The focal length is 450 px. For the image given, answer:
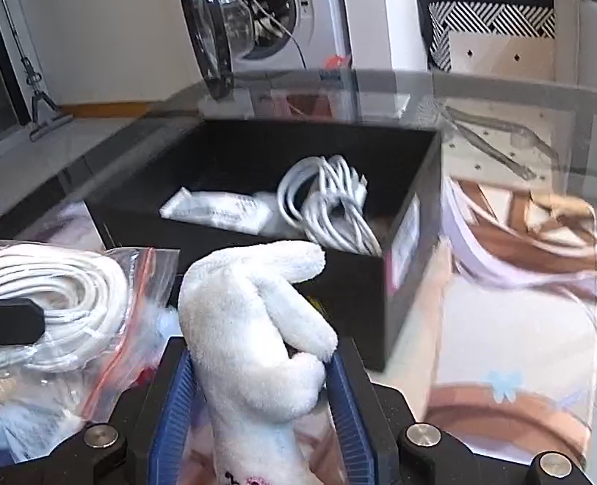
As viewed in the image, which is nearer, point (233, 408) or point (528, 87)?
point (233, 408)

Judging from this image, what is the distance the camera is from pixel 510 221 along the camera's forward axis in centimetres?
28.8

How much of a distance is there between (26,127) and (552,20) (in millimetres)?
2593

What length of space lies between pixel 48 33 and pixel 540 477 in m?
2.521

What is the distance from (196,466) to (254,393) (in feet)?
0.371

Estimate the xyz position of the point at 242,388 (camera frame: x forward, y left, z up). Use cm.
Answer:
(9.9, 1.2, -3.3)

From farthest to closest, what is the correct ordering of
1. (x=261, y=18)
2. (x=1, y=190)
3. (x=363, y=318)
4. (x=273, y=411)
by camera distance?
(x=1, y=190) → (x=261, y=18) → (x=363, y=318) → (x=273, y=411)

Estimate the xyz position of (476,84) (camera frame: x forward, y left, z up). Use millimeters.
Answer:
(534, -237, 204)

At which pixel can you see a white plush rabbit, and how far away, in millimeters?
(269, 364), 101 millimeters

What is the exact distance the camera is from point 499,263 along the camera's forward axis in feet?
0.847

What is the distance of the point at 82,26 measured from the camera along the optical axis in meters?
1.771

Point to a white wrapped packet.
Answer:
(218, 210)

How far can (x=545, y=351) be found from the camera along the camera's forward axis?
0.662 feet

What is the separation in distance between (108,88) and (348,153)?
2.047 meters

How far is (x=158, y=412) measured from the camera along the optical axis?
86mm

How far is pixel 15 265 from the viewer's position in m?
0.161

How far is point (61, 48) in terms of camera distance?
1912 millimetres

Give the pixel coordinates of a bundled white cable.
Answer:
[332,203]

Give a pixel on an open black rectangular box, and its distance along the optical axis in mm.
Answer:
(387, 284), 177 mm

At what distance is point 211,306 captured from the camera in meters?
0.108
